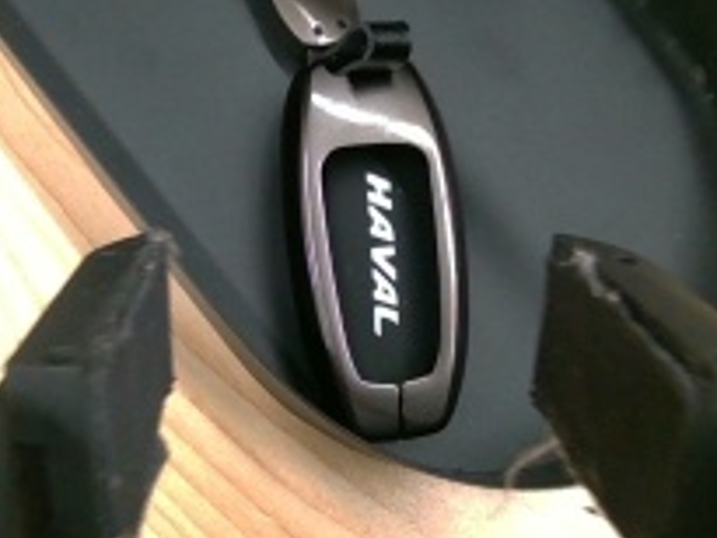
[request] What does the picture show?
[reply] A silver and black Haval car key fob lies on a dark surface with a pale wooden edge, between two black gripper fingers.
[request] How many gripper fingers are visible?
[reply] Two gripper fingers are visible.
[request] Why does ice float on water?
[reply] Ice floats because it is less dense than liquid water.
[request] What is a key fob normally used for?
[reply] Locking and unlocking a car.
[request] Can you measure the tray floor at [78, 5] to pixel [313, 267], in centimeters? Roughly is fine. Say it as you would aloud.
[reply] nine centimetres
